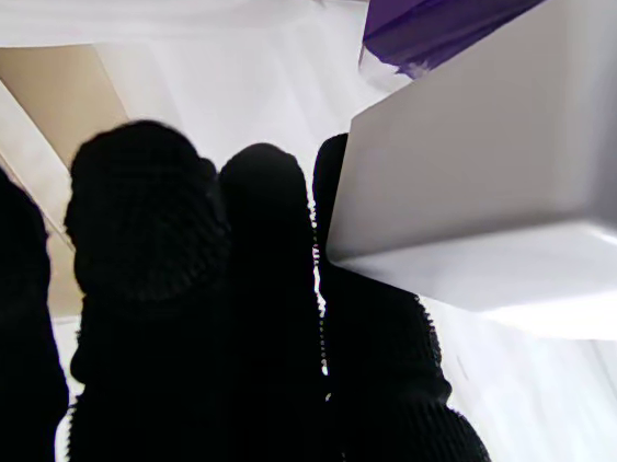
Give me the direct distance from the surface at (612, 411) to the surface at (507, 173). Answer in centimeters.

82.9 centimeters

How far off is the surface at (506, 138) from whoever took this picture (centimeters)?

7.4 centimeters

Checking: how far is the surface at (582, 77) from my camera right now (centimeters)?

6.6 centimeters

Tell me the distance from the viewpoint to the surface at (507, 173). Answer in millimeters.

72 millimeters

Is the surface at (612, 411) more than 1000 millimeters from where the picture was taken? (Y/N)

N

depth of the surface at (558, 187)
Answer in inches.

2.6 inches

